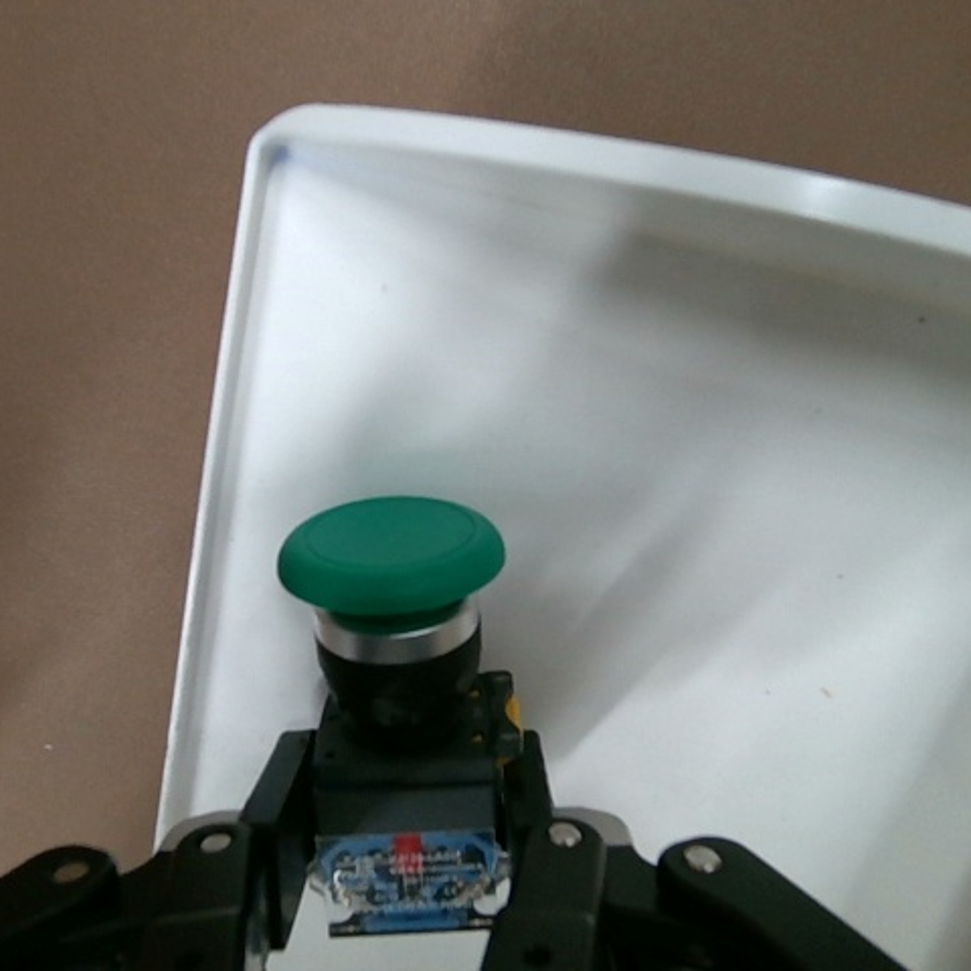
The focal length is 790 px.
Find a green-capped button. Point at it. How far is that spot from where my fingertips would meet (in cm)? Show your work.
Where the fingertips would meet: pixel (408, 773), depth ≈ 16.4 cm
Green-capped button: pixel (389, 555), depth ≈ 13.1 cm
Forward = object depth − fingertip depth = 13.1 − 16.4 = -3.3 cm
Right of the fingertips ≈ -0.1 cm
Down from the fingertips ≈ -4.9 cm
Total distance = √(forward² + right² + down²) = √((-3.3)² + (-0.1)² + (-4.9)²) = 5.9 cm
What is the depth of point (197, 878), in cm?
10.7
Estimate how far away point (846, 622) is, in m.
0.17
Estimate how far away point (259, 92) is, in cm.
20.5
